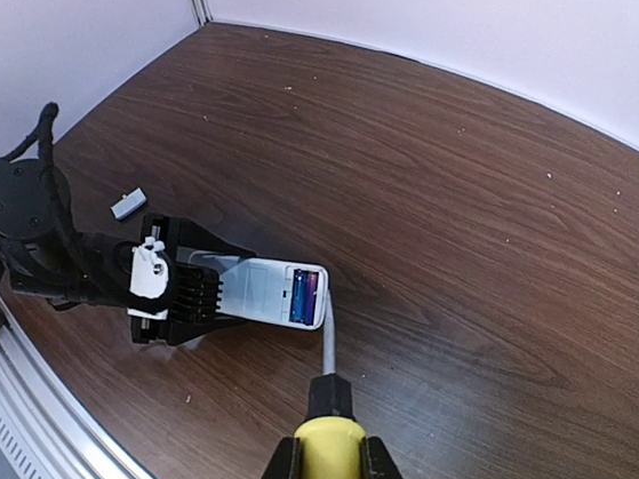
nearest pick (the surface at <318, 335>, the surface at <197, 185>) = The surface at <318, 335>.
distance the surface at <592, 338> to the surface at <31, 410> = 629 millimeters.
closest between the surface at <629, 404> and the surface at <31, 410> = The surface at <629, 404>.
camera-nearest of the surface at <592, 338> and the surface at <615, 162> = The surface at <592, 338>.
